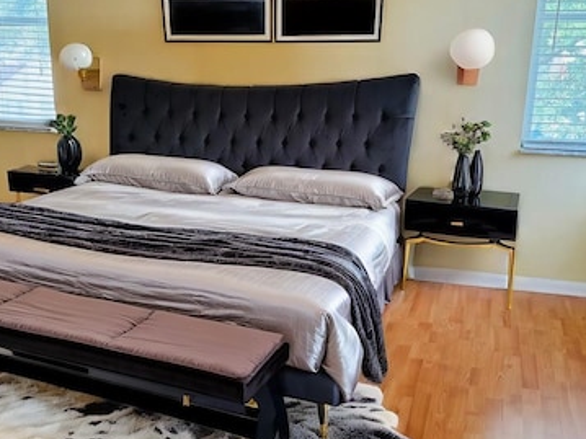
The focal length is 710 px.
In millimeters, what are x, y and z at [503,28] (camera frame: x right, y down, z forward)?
(1093, -989, 3881)

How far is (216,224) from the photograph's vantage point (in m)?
3.18

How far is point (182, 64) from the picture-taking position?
4.45 m

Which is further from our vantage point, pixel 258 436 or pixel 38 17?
pixel 38 17

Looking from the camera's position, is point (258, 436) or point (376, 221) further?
point (376, 221)

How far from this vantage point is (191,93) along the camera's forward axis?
435 cm

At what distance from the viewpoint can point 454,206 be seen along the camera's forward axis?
12.3 ft

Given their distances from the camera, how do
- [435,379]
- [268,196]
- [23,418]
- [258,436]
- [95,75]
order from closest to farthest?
[258,436] → [23,418] → [435,379] → [268,196] → [95,75]

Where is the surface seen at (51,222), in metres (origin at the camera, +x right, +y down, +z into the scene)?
(-1.07, 0.01, 3.09)

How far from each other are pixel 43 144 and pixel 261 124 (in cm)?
166

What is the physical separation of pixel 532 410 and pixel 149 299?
5.02 feet

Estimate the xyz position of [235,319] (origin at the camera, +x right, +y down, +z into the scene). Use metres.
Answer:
(-0.19, 0.34, 2.38)

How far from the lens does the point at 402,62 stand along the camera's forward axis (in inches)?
160

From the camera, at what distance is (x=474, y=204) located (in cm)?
375

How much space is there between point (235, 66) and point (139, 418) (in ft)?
8.05

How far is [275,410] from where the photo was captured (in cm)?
210

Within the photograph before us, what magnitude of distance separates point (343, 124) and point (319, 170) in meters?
0.32

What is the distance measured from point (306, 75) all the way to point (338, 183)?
0.85 m

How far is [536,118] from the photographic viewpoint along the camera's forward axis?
13.0 ft

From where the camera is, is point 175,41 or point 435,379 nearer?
point 435,379

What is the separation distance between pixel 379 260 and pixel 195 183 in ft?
4.04

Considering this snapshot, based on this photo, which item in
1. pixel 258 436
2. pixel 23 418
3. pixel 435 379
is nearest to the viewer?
pixel 258 436

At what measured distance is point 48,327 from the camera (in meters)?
2.26
